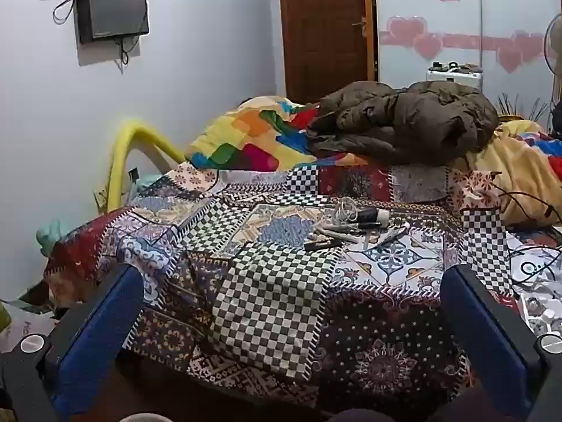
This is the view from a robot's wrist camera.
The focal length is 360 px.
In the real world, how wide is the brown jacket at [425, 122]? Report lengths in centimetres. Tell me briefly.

The brown jacket at [425, 122] is roughly 20.1 cm across.

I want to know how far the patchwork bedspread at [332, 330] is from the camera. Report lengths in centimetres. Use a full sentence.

The camera sees the patchwork bedspread at [332, 330] at a depth of 55.4 cm.

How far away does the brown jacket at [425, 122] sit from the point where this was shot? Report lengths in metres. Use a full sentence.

In camera coordinates, the brown jacket at [425, 122] has a depth of 0.812 m.

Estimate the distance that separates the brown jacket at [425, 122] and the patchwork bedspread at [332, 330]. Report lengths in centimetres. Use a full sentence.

The distance separating the brown jacket at [425, 122] and the patchwork bedspread at [332, 330] is roughly 53.0 cm.

